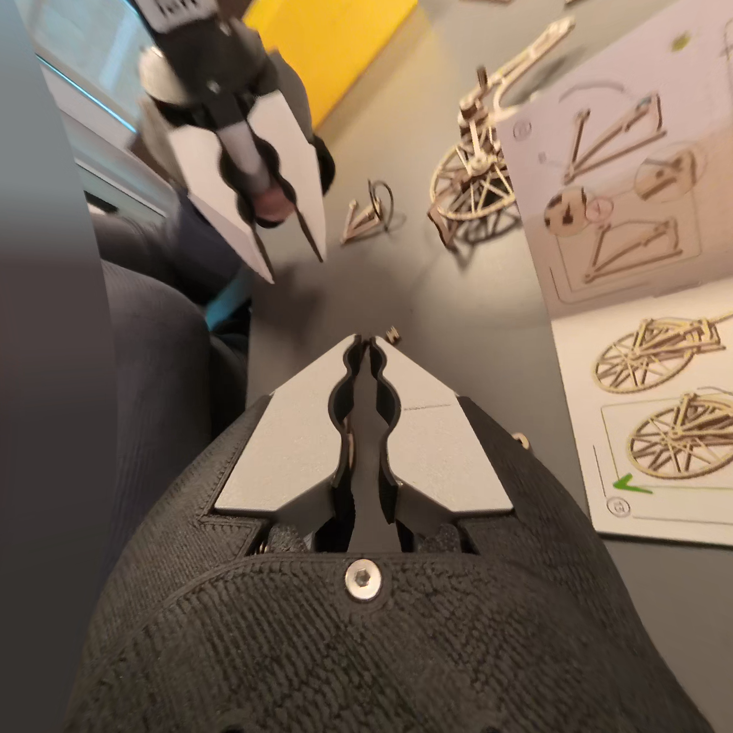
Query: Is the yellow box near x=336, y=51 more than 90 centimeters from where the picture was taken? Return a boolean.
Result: false
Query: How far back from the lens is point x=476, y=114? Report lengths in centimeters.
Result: about 19.3 centimeters
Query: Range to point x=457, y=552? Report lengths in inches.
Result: about 2.3 inches
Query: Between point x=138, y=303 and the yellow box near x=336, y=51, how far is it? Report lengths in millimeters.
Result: about 360 millimeters
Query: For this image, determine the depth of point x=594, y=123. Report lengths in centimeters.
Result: about 11.0 centimeters
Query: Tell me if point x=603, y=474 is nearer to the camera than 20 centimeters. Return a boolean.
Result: true
